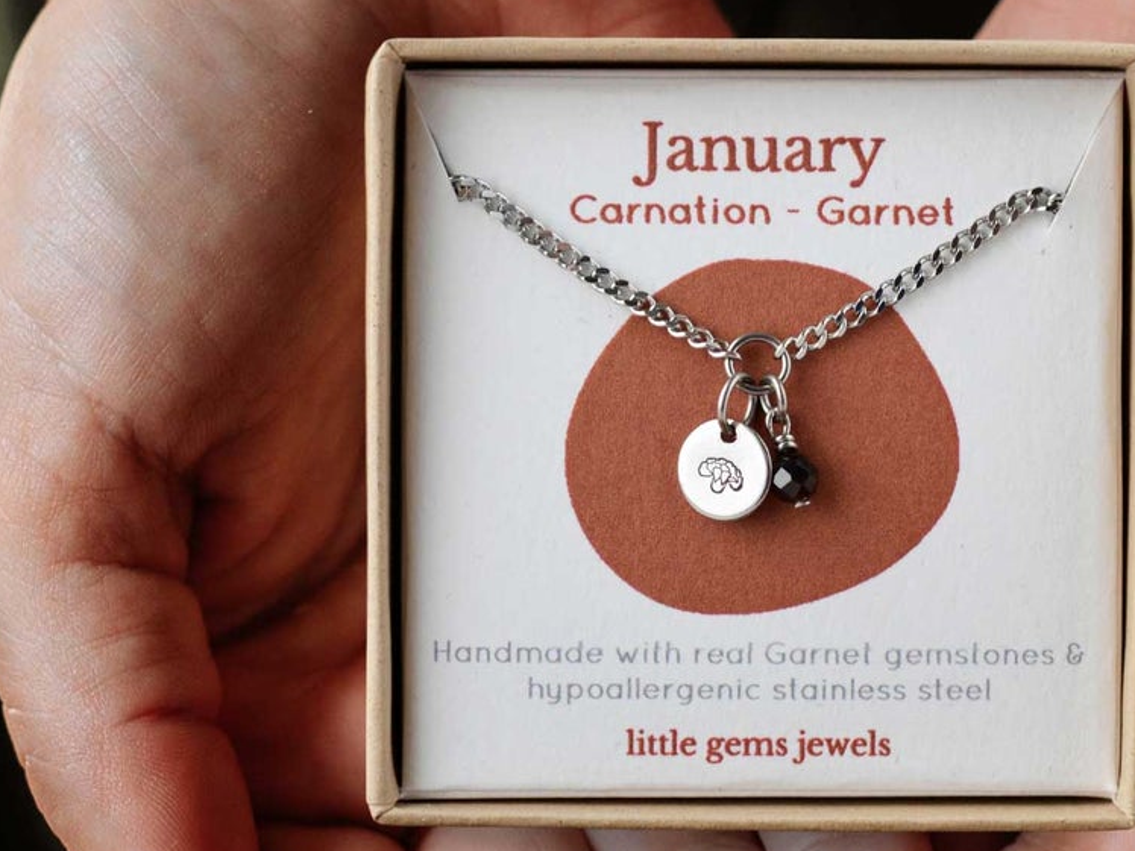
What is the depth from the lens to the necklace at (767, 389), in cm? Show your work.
Edge pixels: (449, 184), (1062, 200)
Physical size parallel to the image plane ≈ 7.0 cm
Apparent size = √((1062 - 449)² + (200 - 184)²) = 613 px
Focal length ≈ 3640 px
Distance = focal length × physical size / apparent size = 3640 × 7.0 / 613 = 41.6 cm
